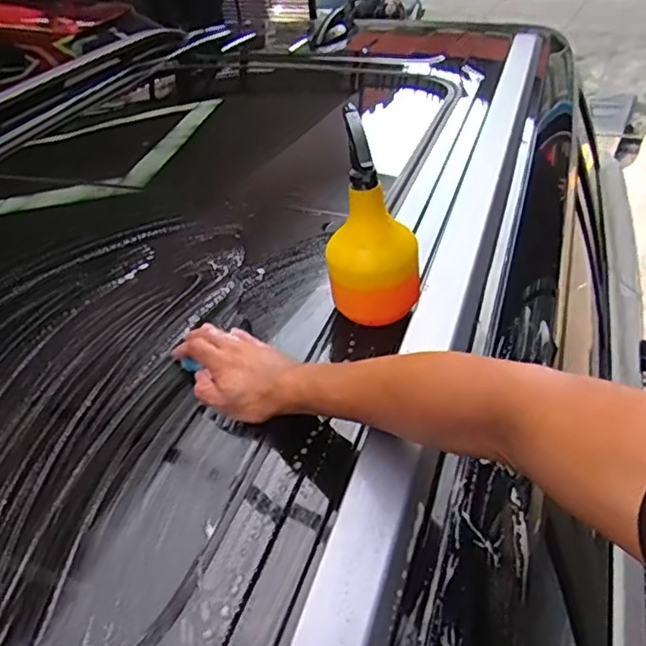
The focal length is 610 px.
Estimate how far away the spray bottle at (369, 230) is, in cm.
68.7
